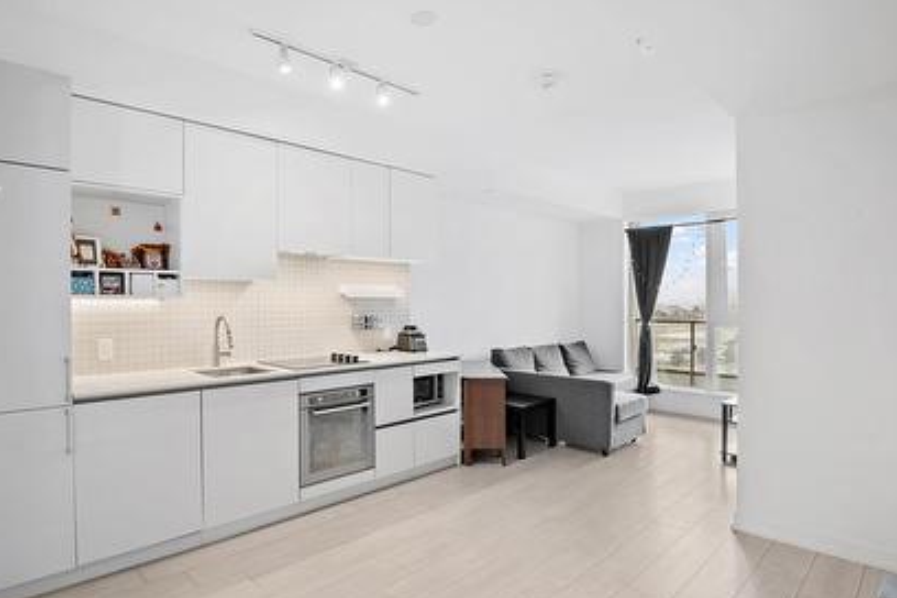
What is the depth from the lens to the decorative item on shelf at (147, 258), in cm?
324.0
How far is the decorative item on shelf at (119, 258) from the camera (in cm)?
313.5
